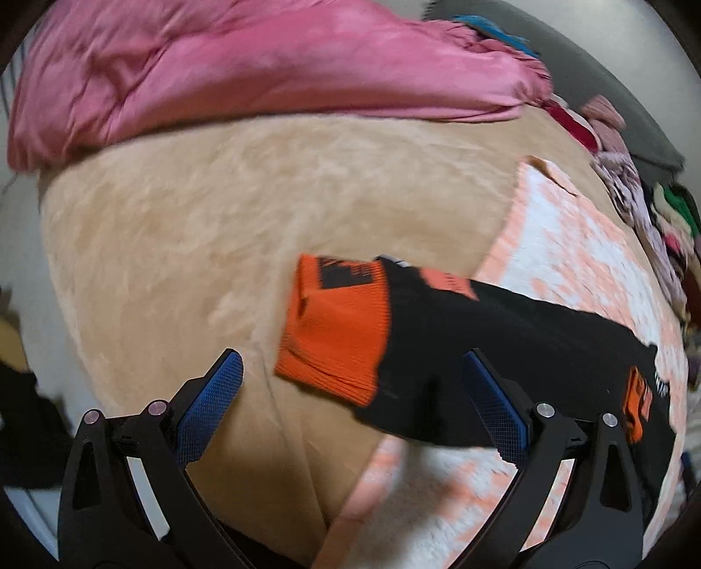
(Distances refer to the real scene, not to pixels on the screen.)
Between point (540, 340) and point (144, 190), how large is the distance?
0.355m

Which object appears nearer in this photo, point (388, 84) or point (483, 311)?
point (483, 311)

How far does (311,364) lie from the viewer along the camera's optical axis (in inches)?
4.96

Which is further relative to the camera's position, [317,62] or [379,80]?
[379,80]

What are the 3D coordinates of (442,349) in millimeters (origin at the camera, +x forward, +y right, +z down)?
(143, 52, 40)

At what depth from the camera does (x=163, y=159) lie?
0.674 feet

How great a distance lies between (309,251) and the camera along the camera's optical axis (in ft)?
0.599

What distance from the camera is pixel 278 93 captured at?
0.835 feet

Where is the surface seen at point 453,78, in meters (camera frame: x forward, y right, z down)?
(0.353, 0.184, -0.357)

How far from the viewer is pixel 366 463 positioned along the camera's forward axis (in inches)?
4.63

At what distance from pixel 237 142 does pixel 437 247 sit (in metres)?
0.224

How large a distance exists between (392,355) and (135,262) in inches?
7.15

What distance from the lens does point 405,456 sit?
0.122 meters

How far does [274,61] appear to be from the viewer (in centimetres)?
22.1

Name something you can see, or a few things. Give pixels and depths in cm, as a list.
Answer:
- tan bedsheet (219, 219): 18.0 cm

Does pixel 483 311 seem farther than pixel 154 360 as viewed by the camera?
Yes

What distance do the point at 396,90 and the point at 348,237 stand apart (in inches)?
10.60

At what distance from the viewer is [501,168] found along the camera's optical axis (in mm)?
335
